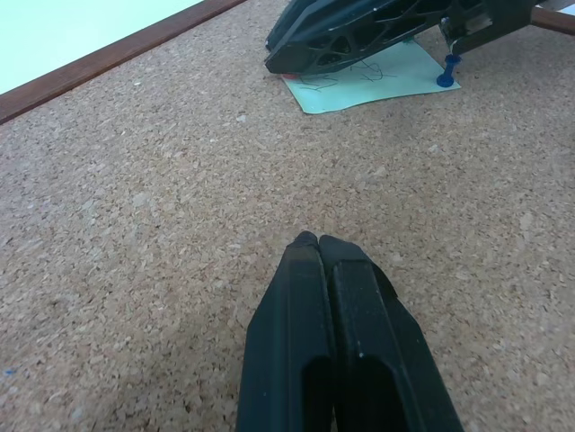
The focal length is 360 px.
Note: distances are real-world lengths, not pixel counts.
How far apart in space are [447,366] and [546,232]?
5.9 cm

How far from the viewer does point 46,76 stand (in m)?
0.167

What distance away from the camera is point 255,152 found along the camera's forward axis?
0.136 meters

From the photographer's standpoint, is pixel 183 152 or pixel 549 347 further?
pixel 183 152

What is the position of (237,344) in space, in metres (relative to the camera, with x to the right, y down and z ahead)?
(-0.013, 0.033, 0.092)

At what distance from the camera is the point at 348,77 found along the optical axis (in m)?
0.164

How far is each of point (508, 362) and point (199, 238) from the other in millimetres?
92

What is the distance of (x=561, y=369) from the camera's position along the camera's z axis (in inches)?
3.43

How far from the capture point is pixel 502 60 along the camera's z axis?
173 mm

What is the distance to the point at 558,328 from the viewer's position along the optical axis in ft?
0.306

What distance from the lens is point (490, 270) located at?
104mm

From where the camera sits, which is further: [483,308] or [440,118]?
[440,118]

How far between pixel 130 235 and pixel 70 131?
6.5 centimetres

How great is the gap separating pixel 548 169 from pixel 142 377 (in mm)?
149

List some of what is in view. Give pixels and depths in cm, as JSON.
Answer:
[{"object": "blue pushpin", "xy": [446, 73], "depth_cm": 15.7}]

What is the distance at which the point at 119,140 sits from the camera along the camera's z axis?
141 mm

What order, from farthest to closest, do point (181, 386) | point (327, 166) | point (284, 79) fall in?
point (284, 79) > point (327, 166) > point (181, 386)

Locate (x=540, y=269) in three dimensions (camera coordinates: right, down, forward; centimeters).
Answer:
(7.5, 1.5, 10.4)
